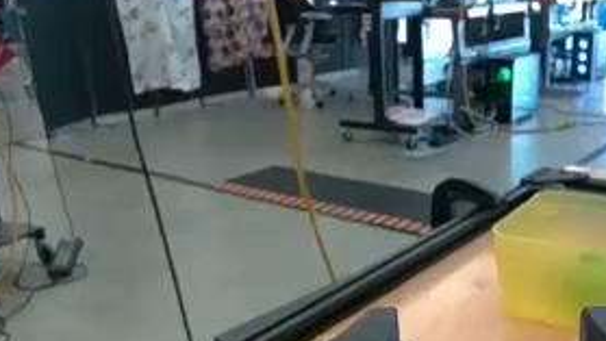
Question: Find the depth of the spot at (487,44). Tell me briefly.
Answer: 4.77 meters or so.

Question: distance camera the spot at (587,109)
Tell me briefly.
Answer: 4.88 meters from the camera.

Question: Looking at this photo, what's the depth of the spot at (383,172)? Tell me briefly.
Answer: Close to 3.82 meters.

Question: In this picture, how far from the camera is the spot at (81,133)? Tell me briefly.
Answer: Estimated at 5.18 meters.

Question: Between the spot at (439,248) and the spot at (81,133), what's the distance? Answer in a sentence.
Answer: The distance is about 4.84 meters.

